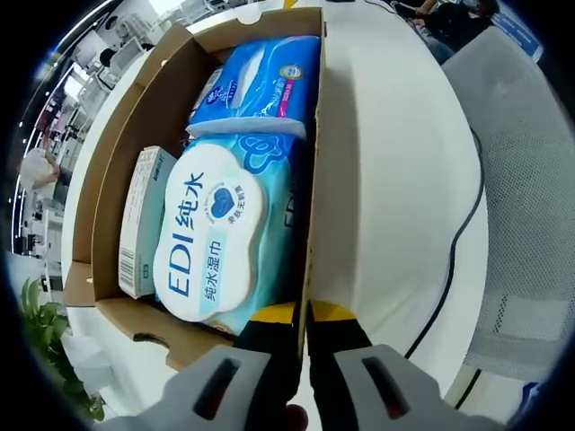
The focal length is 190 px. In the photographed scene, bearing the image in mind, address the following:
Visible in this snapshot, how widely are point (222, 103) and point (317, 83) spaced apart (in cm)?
7.5

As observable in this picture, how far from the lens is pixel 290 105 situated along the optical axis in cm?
10.6

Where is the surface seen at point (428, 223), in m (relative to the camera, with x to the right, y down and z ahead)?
(0.108, 0.004, 0.132)

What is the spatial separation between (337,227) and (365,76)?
0.18m

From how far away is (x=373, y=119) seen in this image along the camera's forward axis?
154mm

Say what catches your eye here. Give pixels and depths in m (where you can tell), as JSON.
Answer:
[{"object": "black cable", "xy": [458, 233]}, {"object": "slim white carton", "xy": [144, 220], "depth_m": 0.101}, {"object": "open cardboard shoe box", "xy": [313, 180]}, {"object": "blue soft pack", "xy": [260, 85], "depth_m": 0.109}]

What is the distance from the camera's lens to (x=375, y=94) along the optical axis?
159 millimetres

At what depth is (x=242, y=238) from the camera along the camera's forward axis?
8.9 centimetres

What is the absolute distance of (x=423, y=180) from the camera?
0.14 meters

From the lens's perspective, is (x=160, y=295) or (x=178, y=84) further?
(x=178, y=84)

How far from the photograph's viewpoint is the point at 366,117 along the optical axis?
0.510ft

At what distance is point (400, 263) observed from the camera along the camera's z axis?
5.14 inches

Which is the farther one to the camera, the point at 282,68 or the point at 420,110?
the point at 420,110

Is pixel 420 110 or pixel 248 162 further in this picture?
pixel 420 110

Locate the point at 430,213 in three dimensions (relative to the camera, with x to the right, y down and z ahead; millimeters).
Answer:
(112, -4, 133)

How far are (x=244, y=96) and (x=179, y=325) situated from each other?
0.523ft

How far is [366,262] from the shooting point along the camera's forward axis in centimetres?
13.5

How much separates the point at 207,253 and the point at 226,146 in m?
0.07
